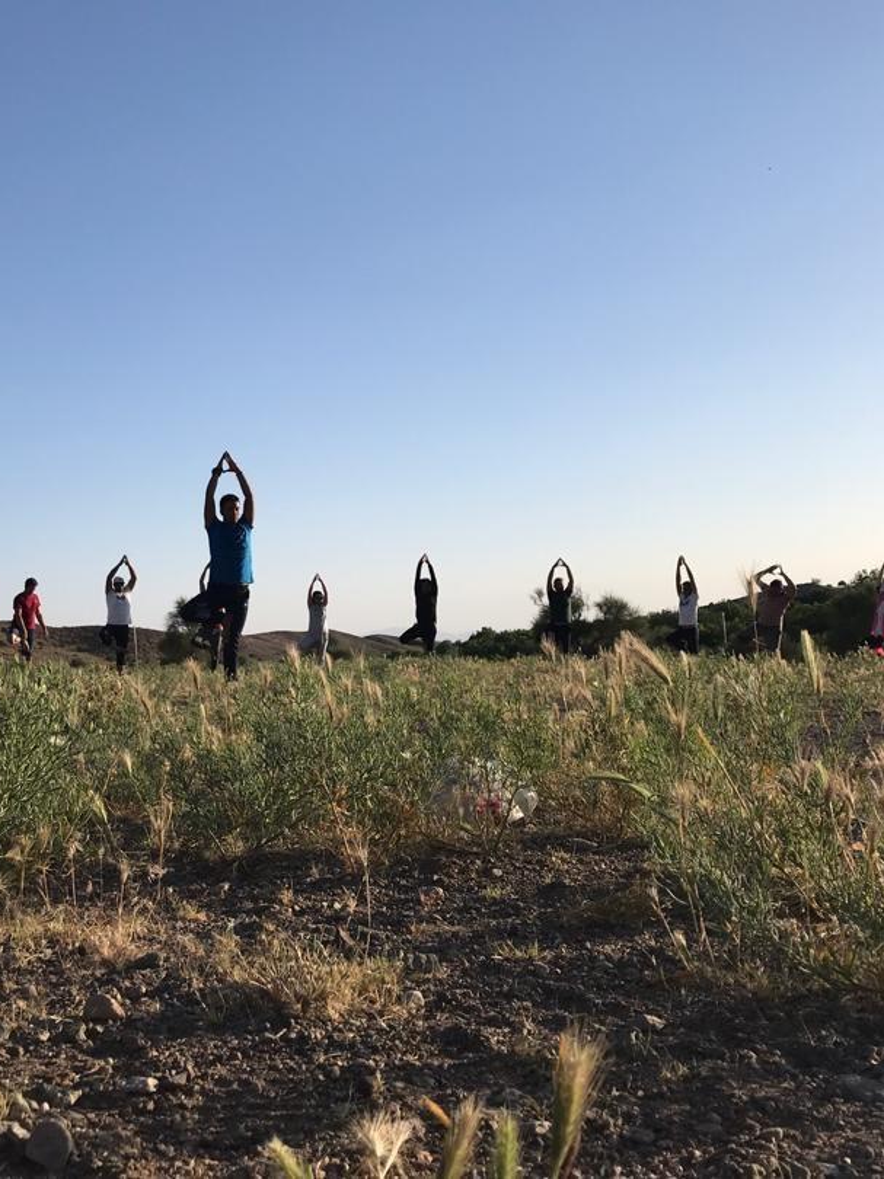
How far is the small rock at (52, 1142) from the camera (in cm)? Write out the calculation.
Edges: (48, 1117), (48, 1173)
Real size ≈ 10.3 cm
Apparent size = 1173 - 1117 = 56 px
Focal length ≈ 1040 px
Distance = focal length * real size / apparent size = 1040 * 10.3 / 56 = 191.3 cm
